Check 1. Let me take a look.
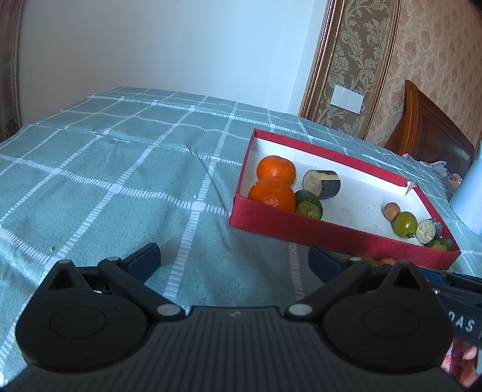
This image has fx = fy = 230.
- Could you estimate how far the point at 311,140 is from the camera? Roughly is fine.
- 46 centimeters
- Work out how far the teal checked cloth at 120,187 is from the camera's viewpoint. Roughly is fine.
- 21 centimeters
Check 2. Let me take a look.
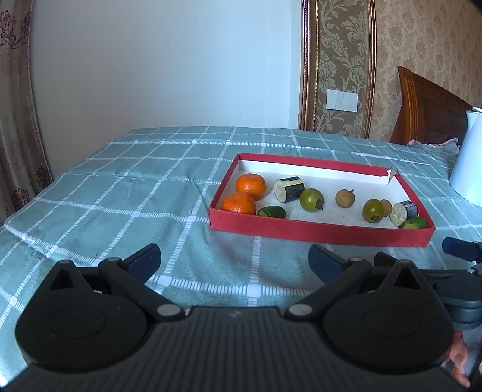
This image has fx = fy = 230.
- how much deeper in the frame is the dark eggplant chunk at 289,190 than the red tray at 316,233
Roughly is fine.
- 6 centimeters
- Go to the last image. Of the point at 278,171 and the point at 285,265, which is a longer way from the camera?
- the point at 278,171
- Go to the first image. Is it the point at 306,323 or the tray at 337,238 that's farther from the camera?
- the tray at 337,238
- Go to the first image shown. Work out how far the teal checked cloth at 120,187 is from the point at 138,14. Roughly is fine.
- 75 centimeters
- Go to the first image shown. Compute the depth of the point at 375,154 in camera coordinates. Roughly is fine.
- 53 centimeters
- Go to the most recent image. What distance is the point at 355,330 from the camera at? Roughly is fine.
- 5 centimeters
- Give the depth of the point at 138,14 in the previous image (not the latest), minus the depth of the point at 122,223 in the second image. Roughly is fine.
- 28 centimeters
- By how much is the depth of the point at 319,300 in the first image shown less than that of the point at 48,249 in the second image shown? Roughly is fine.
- 16 centimeters
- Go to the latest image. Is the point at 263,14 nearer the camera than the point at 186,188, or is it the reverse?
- the point at 186,188
